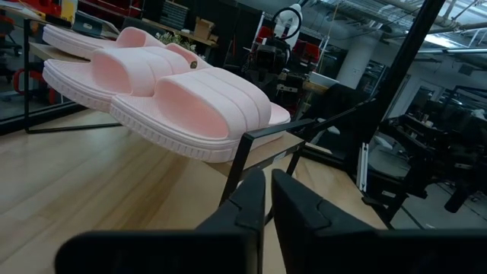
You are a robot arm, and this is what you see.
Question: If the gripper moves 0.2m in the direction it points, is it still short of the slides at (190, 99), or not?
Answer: No

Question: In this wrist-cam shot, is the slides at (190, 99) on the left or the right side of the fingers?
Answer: Left

